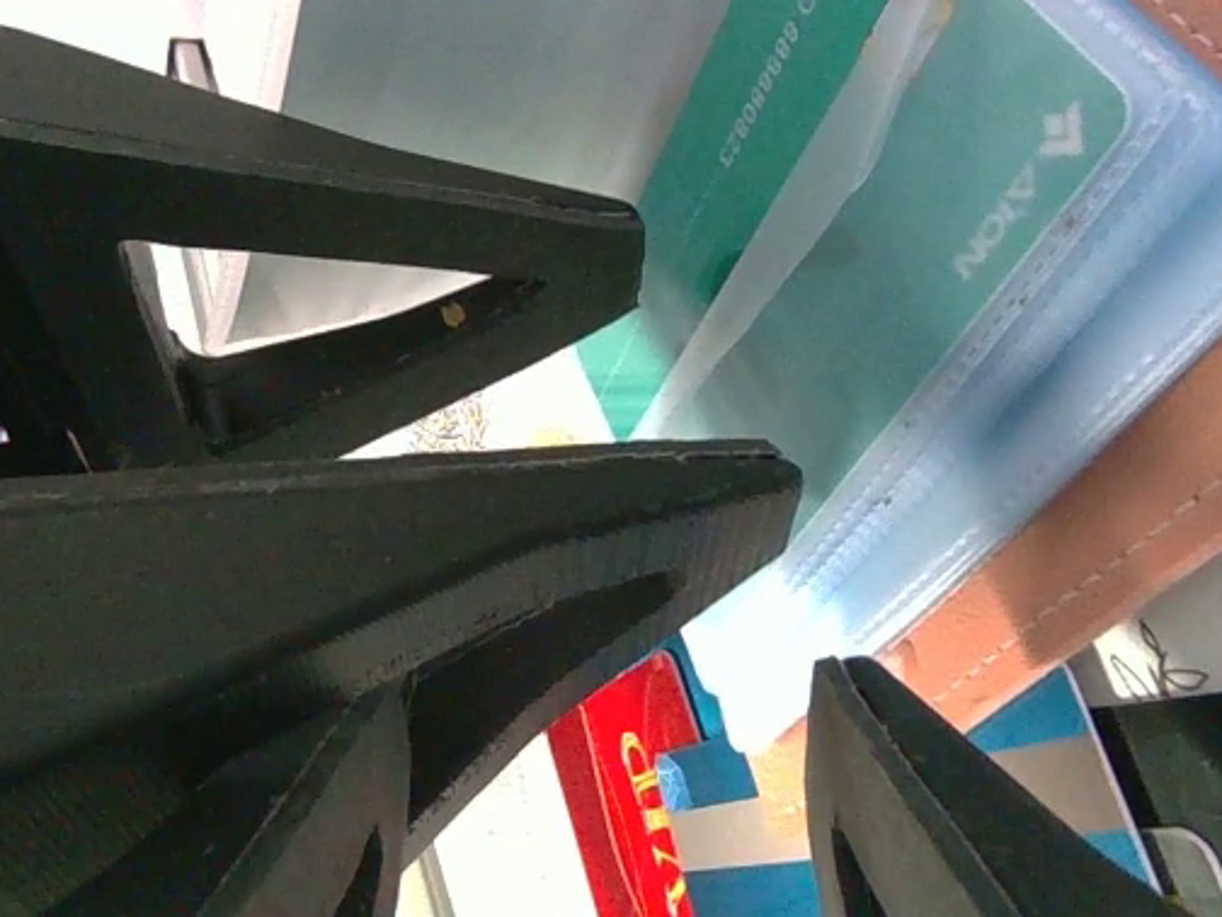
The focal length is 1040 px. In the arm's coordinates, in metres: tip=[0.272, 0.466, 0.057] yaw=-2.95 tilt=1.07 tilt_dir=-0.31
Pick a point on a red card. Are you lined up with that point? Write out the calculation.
Red card: pixel (634, 724)
Going straight down, the gripper lands at: (619, 714)
Gap right in the image ≈ -0.068 m
Gap up in the image ≈ -0.031 m
Image right, in the arm's axes = (cos(yaw), sin(yaw)) = (cos(-2.95), sin(-2.95)) = (-0.982, -0.190)
Image up, in the arm's axes = (-sin(yaw), cos(yaw)) = (0.190, -0.982)
Move = gap right × image right + gap up × image up = -0.068 × (-0.982, -0.190) + (-0.031) × (0.190, -0.982) = (0.061, 0.043) m
Target = tip + move = (0.272, 0.466) + (0.061, 0.043) = (0.333, 0.509) m
Distance to move = √(0.061² + 0.043²) = 0.075 m
Lined up (within 0.02 m)? 0.075 ≥ 0.02, so no
